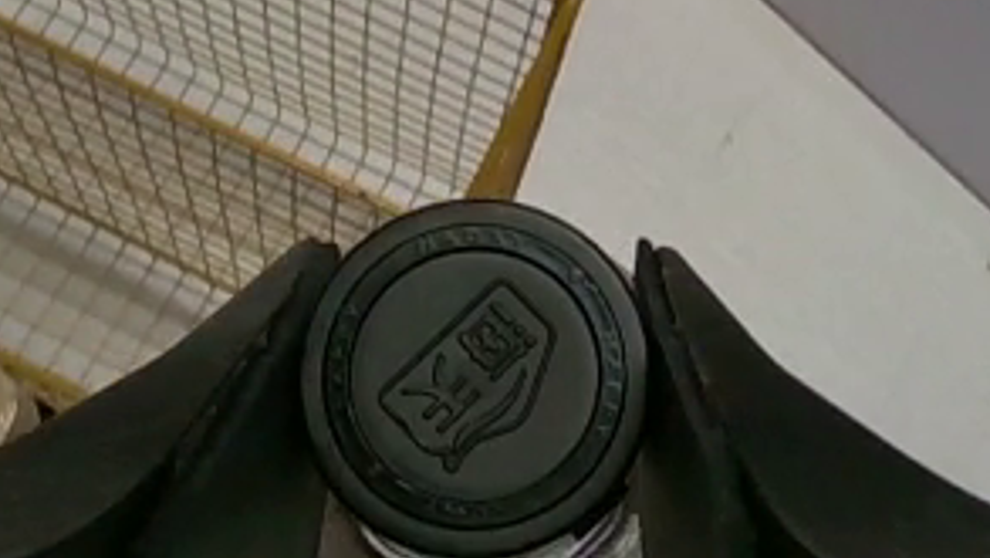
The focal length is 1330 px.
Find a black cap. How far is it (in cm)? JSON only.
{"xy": [471, 360], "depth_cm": 11.8}
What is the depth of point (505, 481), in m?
0.114
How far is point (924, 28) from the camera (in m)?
0.576
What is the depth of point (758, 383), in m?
0.102
